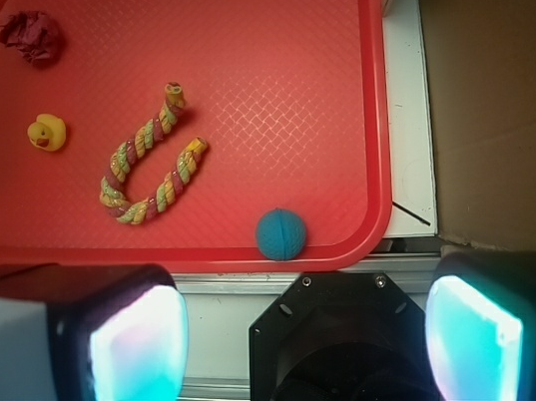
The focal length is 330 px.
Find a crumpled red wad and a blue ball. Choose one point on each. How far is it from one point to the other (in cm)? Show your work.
Crumpled red wad: pixel (32, 35), depth ≈ 27.9 cm
Blue ball: pixel (282, 234), depth ≈ 25.1 cm
Gap across the image ≈ 28.8 cm
Depth gap = 27.9 - 25.1 = 2.8 cm
Straight-line distance = √(gap across the image² + depth gap²) = √(28.8² + 2.8²) = 28.9 cm
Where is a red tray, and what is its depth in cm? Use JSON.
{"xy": [290, 22], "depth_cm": 30.5}
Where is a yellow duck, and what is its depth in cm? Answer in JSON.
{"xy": [47, 133], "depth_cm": 28.3}
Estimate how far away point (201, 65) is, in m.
0.303
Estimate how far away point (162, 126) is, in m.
0.282
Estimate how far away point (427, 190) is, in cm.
28.8
